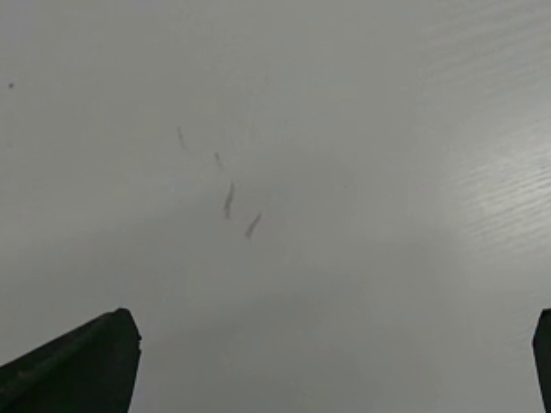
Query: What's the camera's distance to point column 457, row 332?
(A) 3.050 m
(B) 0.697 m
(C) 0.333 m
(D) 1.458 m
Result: C
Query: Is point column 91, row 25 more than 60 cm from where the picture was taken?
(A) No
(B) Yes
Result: A
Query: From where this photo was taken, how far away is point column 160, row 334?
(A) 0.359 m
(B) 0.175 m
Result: A
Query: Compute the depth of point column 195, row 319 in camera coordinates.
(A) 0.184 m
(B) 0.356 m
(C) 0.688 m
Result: B
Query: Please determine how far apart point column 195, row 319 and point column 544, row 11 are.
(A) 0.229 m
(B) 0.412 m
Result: A
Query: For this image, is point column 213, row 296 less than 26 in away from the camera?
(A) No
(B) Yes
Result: B
